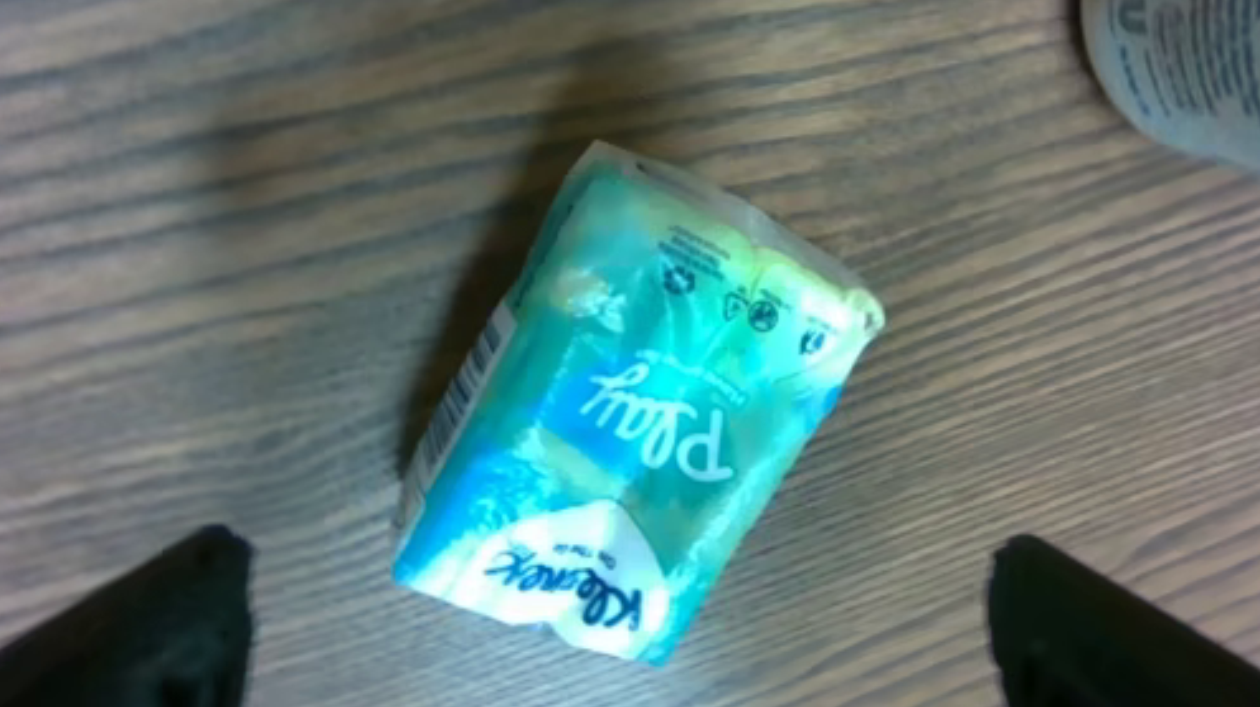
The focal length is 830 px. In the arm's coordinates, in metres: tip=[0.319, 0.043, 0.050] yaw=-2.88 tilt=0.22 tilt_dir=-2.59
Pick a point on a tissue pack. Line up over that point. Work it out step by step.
Tissue pack: at (637, 416)
Going straight down, the gripper lands at: (610, 471)
Error right in the image ≈ 0.004 m
Error up in the image ≈ 0.007 m
Image right, in the arm's axes = (cos(yaw), sin(yaw)) = (cos(-2.88), sin(-2.88)) = (-0.966, -0.259)
Image up, in the arm's axes = (-sin(yaw), cos(yaw)) = (0.259, -0.966)
Move = error right × image right + error up × image up = 0.004 × (-0.966, -0.259) + 0.007 × (0.259, -0.966) = (-0.002, -0.008) m
Goal = tip + move = (0.319, 0.043) + (-0.002, -0.008) = (0.317, 0.035) m
Length of the move = √((-0.002)² + (-0.008)²) = 0.008 m
Lined up before the move (within 0.02 m)? 0.008 < 0.02, so yes
